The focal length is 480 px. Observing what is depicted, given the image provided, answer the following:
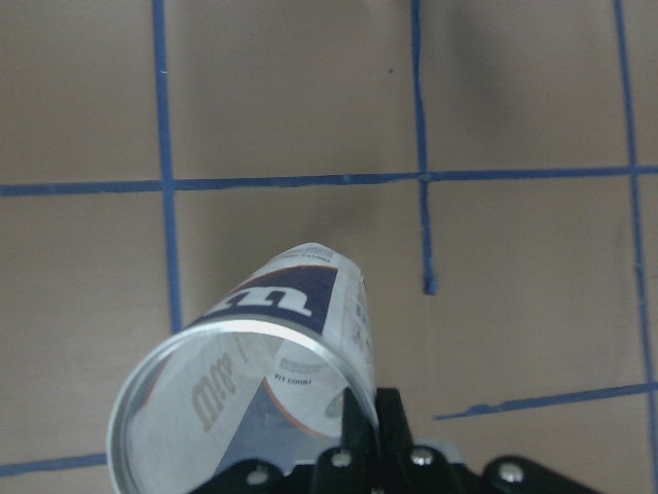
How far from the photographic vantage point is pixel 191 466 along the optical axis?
0.170 meters

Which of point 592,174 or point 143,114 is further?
point 592,174

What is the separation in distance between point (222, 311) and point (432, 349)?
34.9cm

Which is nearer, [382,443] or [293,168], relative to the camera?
[382,443]

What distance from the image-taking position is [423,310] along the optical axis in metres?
0.474

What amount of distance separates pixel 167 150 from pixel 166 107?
4.0 cm

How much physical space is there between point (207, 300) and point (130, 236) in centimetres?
8.9

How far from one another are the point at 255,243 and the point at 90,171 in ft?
0.518

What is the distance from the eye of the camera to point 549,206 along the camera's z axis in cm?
49.9

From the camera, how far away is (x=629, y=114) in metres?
0.517

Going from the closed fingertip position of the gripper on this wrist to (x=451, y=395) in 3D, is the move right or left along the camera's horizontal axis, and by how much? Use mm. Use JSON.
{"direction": "right", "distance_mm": 107}

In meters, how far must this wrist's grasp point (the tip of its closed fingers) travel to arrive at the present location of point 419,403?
0.336

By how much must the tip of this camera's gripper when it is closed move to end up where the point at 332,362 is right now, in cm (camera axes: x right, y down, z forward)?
(-1.2, -2.3, -1.5)

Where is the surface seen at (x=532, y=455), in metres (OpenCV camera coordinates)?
(0.206, 0.217, 0.493)

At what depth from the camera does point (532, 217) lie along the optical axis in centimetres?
49.6

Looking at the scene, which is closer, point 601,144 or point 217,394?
point 217,394

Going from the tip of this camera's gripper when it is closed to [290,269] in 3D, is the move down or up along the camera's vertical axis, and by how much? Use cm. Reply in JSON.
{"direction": "up", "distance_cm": 4.8}

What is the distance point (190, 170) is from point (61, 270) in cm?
14.3

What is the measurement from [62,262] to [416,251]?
1.072 ft

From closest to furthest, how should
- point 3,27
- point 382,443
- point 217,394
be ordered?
point 382,443 < point 217,394 < point 3,27

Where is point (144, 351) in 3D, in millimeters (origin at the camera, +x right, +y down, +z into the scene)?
(-171, 95, 429)

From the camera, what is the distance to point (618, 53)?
516 mm

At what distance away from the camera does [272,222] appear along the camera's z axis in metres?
0.450

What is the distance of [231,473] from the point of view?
0.352ft

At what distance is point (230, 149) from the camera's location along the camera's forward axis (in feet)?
1.457

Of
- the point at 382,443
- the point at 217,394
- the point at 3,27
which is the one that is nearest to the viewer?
the point at 382,443

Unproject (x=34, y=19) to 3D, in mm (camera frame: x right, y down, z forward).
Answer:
(-263, -200, 415)
